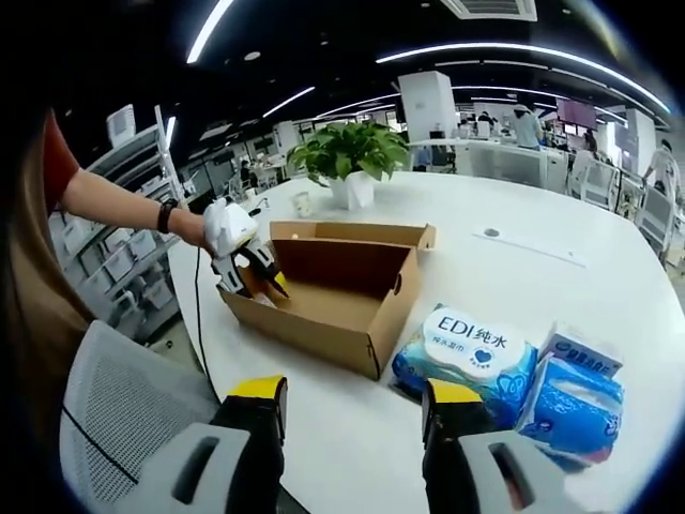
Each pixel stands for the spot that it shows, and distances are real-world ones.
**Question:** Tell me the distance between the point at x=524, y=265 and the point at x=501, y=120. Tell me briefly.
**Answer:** 6.21 m

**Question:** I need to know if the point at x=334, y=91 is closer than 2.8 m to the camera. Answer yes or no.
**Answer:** No.

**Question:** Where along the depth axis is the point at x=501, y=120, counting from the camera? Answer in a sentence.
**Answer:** I'd estimate 3.76 m.

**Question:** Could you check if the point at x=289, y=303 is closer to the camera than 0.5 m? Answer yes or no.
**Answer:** Yes.

